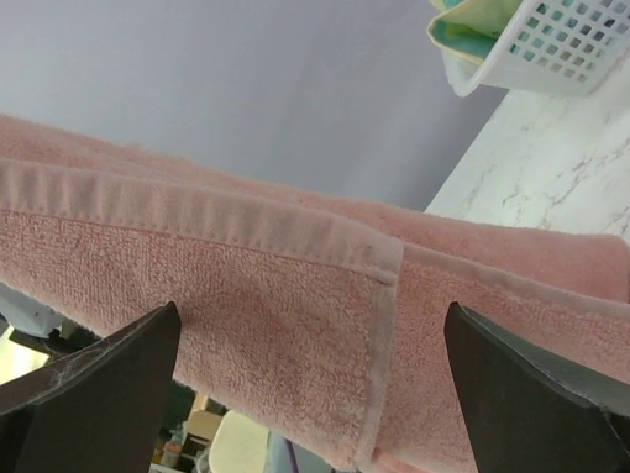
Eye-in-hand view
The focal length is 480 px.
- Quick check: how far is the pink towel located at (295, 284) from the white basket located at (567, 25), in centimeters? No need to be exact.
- Roughly 33cm in a straight line.
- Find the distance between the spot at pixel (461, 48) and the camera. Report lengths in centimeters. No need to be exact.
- 45cm or so.
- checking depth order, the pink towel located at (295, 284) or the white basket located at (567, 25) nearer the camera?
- The nearer one is the pink towel.
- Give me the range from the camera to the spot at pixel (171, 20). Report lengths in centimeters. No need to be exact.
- It's about 62cm away.
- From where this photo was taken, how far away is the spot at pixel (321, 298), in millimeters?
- 148mm from the camera.
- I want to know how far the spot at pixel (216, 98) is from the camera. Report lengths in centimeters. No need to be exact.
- Around 68cm.
